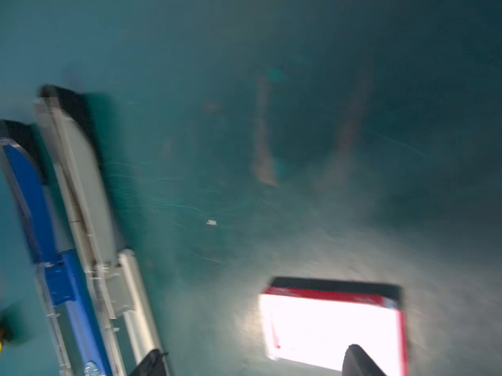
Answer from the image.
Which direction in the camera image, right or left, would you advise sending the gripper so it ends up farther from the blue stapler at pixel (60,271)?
right
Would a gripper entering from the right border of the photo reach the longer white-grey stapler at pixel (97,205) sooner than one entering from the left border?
no
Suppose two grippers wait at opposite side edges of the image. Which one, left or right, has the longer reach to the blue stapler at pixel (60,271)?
right
